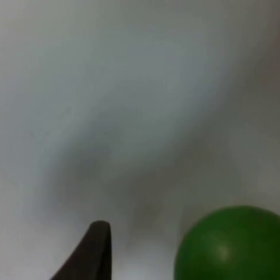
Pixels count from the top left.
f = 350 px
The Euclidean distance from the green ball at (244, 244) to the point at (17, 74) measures 9.6 cm.
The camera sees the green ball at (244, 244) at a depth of 10.6 cm.
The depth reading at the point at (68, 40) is 13.0 cm.
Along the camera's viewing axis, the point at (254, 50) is 13.3 cm out.
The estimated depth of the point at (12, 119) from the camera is 13.0 cm.
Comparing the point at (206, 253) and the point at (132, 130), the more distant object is the point at (132, 130).
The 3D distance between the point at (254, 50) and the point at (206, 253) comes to 7.5 cm.
